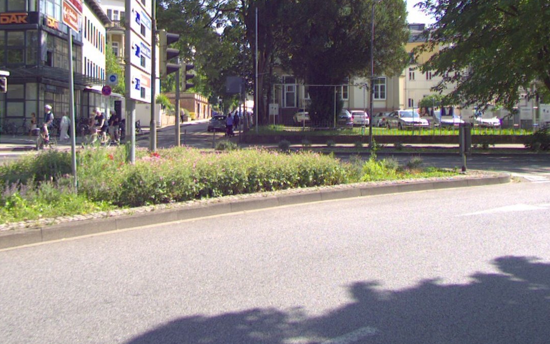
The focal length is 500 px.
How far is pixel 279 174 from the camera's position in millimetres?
9282

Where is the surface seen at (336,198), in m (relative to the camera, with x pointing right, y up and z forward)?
(1.05, -0.44, 9.25)

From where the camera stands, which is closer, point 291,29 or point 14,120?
point 291,29

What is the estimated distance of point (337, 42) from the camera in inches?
1143

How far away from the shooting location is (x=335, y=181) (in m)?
10.2

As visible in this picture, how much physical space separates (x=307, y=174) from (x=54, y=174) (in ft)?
15.4

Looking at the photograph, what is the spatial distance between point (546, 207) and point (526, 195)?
1.31 meters

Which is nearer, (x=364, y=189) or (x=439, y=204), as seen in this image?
(x=439, y=204)

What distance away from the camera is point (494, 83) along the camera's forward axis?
73.5ft

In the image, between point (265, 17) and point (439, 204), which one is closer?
point (439, 204)

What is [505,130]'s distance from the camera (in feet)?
105

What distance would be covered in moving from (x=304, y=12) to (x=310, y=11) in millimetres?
988

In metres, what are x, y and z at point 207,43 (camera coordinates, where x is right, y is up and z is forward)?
(-5.51, 10.03, 39.98)

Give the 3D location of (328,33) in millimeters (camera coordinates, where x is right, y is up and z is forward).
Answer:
(3029, 7659, 28841)

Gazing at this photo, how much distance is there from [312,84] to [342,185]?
1988 cm

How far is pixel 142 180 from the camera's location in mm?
7491

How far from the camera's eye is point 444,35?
25.4m

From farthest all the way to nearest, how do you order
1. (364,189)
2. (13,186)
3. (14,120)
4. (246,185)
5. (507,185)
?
(14,120) → (507,185) → (364,189) → (246,185) → (13,186)

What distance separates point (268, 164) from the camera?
913 cm

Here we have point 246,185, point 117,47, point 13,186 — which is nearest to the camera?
point 13,186

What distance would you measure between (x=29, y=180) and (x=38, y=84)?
85.7 ft

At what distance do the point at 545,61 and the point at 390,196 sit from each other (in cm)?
1827

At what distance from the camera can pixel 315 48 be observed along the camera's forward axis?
2747 cm
